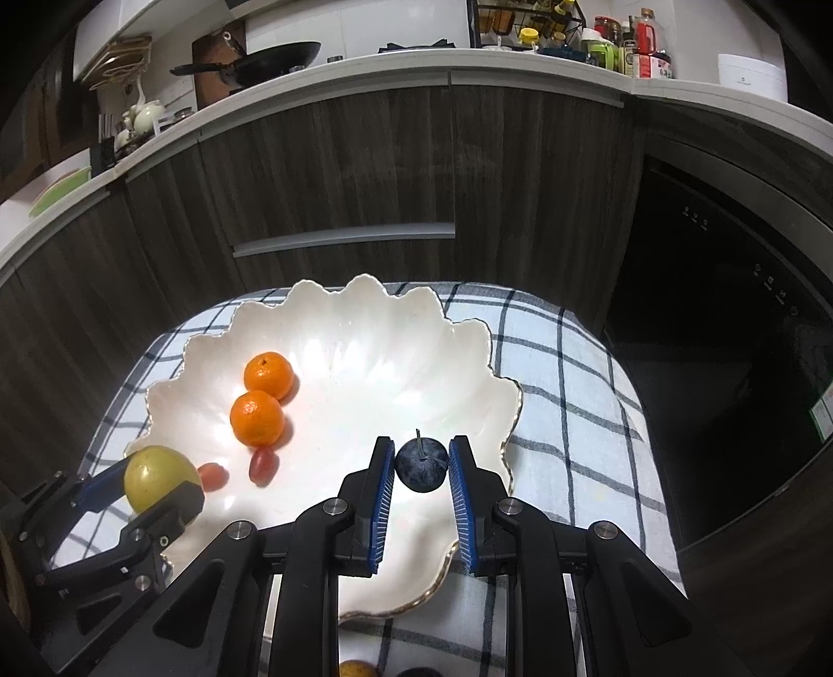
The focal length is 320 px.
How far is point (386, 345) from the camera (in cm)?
27.9
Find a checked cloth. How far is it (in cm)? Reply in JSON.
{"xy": [563, 416], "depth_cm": 23.4}
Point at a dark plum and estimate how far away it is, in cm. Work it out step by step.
Pixel: (421, 463)
Edges: (404, 485), (442, 443)
Apparent size = √((442 - 404)² + (485 - 443)²) = 57 px
Actual size ≈ 2.1 cm
Depth = focal length · actual size / apparent size = 320 · 2.1 / 57 = 11.8 cm
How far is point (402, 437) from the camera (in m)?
0.23
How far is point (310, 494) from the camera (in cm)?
20.3
